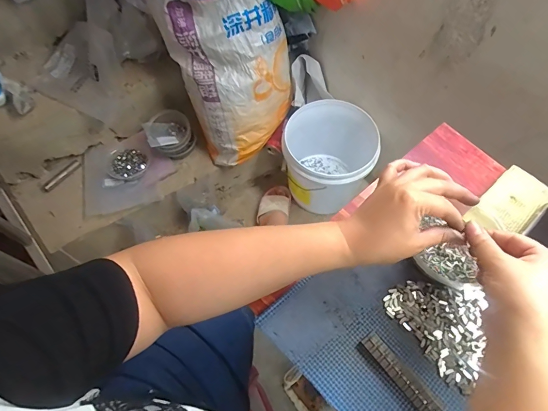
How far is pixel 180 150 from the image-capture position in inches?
41.65

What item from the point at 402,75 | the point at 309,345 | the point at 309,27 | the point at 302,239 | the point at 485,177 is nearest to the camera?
the point at 302,239

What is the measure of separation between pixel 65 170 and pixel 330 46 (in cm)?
89.3

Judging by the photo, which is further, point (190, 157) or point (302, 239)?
point (190, 157)

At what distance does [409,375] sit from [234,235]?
0.764 feet

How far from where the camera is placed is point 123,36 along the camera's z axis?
97.1cm

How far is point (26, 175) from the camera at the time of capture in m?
1.07

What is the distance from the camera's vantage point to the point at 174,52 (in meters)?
0.89

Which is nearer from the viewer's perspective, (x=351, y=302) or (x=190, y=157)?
(x=351, y=302)

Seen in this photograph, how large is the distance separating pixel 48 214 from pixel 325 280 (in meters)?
0.91

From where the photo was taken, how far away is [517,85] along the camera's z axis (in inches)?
24.38

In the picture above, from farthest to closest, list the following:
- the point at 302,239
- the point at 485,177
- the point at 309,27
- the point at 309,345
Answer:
the point at 309,27 → the point at 485,177 → the point at 309,345 → the point at 302,239

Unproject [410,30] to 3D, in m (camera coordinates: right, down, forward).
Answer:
(0.298, -0.383, 0.774)

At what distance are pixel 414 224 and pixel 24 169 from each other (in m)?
1.14

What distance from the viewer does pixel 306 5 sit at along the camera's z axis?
2.922 ft

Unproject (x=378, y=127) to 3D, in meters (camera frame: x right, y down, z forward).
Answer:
(0.294, -0.219, 0.999)

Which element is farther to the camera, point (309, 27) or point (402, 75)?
point (309, 27)

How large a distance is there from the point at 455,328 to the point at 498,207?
180 mm

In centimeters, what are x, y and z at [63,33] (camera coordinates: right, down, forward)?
(-65.9, -53.7, 112.4)

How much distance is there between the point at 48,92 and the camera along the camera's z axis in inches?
40.19

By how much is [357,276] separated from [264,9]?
2.232 ft

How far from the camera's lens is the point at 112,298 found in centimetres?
30.3

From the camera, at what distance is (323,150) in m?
1.14
